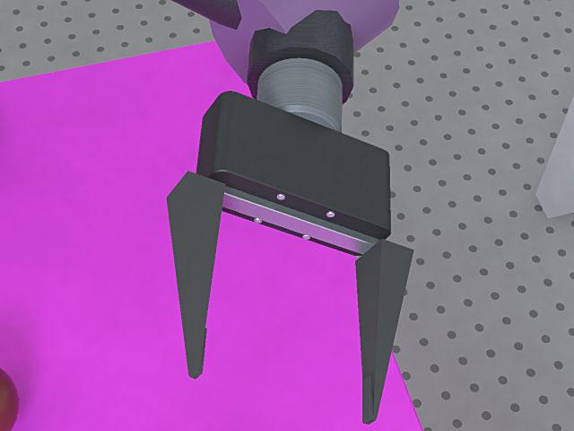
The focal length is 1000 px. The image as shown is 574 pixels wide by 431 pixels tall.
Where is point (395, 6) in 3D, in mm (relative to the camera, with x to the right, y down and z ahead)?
(77, -147, 702)

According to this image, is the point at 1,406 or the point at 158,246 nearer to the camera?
the point at 1,406

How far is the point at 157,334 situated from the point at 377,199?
10.47 inches

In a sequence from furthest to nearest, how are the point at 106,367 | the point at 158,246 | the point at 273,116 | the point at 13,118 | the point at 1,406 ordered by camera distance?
the point at 13,118
the point at 158,246
the point at 106,367
the point at 1,406
the point at 273,116

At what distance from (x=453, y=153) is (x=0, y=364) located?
116.8 centimetres

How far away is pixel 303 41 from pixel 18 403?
1.105ft

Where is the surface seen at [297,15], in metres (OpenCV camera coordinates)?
(0.007, -0.130, 0.647)

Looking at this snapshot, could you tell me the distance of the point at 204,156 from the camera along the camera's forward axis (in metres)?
0.594

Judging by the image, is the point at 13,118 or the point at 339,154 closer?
the point at 339,154

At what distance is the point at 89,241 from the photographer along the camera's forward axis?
850mm

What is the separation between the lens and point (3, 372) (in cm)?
72.9

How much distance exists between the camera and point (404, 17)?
1.995m

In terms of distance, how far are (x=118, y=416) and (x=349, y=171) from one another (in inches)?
11.22

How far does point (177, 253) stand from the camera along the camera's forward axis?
0.556 m

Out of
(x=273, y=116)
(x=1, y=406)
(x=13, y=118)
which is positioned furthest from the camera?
(x=13, y=118)

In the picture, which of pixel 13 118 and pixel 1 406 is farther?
pixel 13 118

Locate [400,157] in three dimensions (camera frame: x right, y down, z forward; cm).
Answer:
(20.4, -10.4, 179.4)

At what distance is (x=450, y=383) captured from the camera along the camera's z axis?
1.546m

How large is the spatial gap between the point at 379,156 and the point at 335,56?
0.071 metres

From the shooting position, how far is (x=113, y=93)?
0.944 m

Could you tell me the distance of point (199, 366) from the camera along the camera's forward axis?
0.515 meters

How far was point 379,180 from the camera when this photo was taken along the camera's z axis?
0.627m

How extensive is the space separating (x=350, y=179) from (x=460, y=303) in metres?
1.055
